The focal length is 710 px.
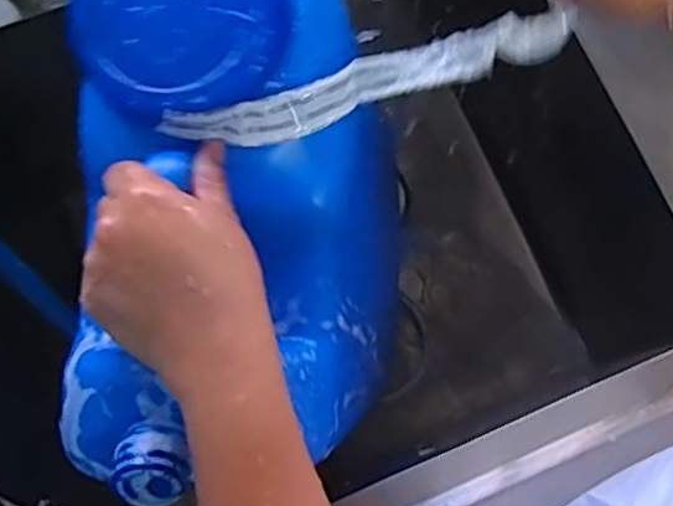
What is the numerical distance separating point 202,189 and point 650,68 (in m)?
0.369

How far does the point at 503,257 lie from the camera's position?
2.851 ft

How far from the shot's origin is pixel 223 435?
1.059 ft

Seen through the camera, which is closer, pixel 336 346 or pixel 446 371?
pixel 336 346

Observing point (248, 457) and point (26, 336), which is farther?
point (26, 336)

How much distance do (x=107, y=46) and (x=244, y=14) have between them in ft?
0.259

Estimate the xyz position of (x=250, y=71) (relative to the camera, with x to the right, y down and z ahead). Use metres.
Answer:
(-0.046, -0.099, 0.383)

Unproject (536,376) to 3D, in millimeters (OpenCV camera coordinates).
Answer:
(232, 142, 825)

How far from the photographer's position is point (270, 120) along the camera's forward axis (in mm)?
391

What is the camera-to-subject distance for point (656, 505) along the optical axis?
1.221ft

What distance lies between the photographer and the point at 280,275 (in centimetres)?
42.4

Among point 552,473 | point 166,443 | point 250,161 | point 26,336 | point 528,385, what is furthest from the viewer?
point 528,385

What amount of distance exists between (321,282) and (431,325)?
461mm

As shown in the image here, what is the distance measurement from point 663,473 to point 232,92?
0.320 m

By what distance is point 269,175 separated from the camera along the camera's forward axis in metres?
0.417

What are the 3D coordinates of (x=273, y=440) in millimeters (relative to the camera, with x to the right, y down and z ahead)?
(-28, 83, 326)

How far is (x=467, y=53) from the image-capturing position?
16.65 inches

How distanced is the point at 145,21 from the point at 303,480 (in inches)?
10.00

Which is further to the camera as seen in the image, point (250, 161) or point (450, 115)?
point (450, 115)

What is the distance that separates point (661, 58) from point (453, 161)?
0.368 metres

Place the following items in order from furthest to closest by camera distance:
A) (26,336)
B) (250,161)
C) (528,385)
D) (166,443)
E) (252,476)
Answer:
(528,385), (26,336), (250,161), (166,443), (252,476)

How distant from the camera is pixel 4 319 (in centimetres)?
57.6

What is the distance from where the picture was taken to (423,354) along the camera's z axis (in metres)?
0.854
